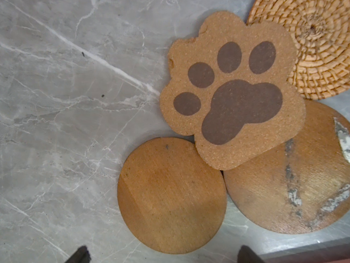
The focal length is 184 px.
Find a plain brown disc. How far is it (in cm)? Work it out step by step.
Pixel: (172, 195)
Endpoints: (129, 153), (211, 239)
Size in pixels = √((211 − 129)² + (239 − 153)²) = 119 px
Real size ≈ 11.1 cm
Distance from the camera = focal length × real size / size in pixels = 184 × 11.1 / 119 = 17.2 cm
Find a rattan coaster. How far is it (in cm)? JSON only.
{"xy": [327, 39], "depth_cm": 15.1}
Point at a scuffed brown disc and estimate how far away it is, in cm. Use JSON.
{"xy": [305, 184], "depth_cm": 15.7}
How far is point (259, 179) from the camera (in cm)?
16.4
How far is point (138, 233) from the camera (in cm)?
19.1
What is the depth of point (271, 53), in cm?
15.1
